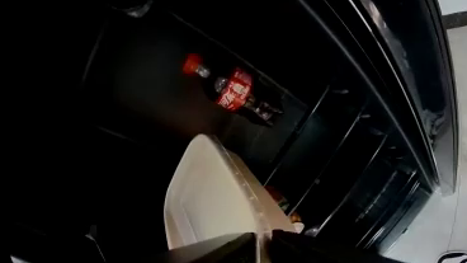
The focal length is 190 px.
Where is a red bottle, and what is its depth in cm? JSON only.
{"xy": [231, 90], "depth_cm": 25.2}
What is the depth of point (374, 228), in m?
0.628
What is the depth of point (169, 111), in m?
0.436
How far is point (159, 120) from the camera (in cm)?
43.6
